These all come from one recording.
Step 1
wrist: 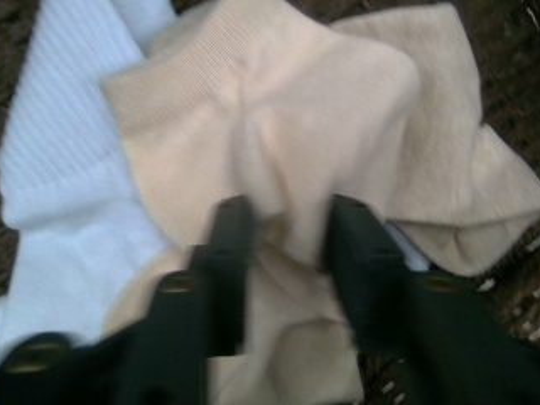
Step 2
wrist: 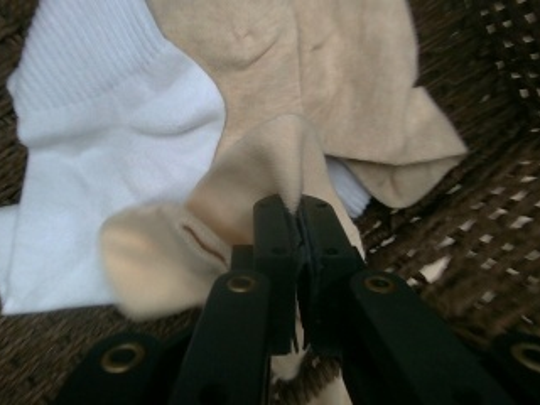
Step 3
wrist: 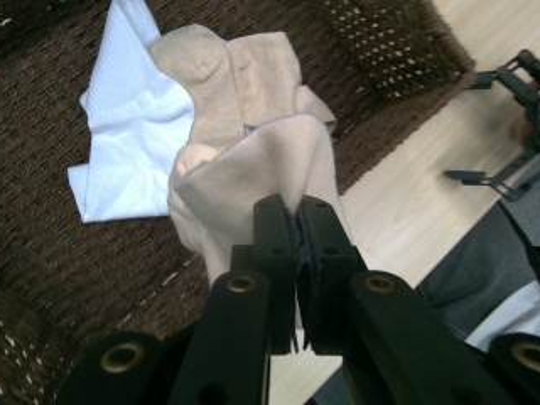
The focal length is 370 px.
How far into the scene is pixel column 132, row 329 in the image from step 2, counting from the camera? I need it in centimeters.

about 18.3cm

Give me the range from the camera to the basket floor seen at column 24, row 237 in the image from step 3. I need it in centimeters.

about 29.5cm

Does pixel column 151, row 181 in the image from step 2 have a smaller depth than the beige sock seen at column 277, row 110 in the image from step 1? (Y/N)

N

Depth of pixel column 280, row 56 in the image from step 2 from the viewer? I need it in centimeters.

about 16.7cm

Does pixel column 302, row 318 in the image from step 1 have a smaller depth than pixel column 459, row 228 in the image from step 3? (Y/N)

Y

